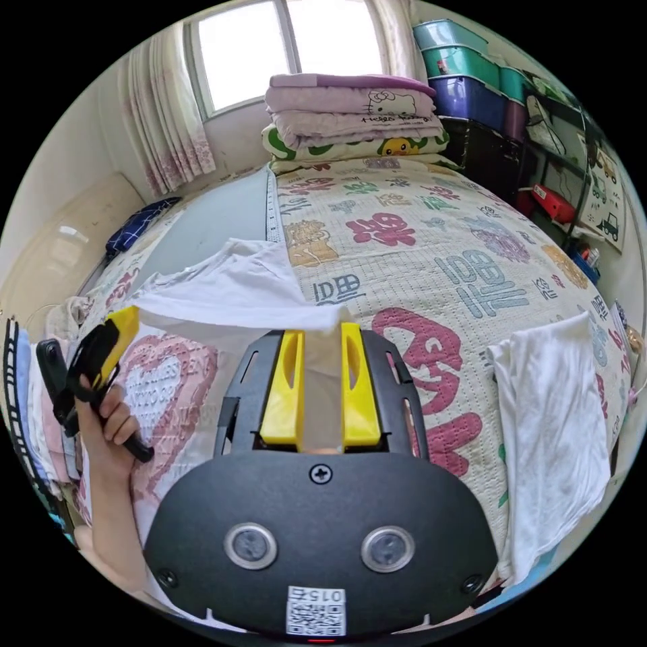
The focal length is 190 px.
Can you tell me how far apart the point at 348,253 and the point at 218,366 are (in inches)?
12.41

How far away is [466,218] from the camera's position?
16.33 inches

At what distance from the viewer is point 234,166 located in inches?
49.29

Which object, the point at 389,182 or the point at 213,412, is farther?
the point at 389,182

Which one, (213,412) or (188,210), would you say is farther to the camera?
(188,210)

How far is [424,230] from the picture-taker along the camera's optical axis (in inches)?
15.29

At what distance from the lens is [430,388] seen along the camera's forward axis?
21.0 centimetres

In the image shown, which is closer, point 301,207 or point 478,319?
point 478,319

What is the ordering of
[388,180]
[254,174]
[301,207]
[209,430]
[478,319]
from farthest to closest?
[254,174] > [388,180] > [301,207] > [478,319] > [209,430]

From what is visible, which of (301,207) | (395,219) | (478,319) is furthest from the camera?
(301,207)

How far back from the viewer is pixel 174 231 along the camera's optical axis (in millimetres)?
654

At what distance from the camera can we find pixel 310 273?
350 millimetres

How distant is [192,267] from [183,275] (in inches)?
1.29

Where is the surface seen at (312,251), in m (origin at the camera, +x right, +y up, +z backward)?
(-0.018, 0.167, -0.386)

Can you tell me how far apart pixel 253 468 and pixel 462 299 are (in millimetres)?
360

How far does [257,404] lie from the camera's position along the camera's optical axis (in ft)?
0.23

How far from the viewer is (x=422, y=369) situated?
225 millimetres

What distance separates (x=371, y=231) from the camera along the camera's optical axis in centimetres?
40.3

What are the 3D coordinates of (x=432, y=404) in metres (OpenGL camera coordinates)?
(0.138, -0.093, -0.202)

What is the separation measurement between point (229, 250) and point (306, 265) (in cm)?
19.9

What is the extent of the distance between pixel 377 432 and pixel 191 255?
2.004ft

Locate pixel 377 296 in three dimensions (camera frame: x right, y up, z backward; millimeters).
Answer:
(92, 52, -296)

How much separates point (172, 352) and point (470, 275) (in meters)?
0.56
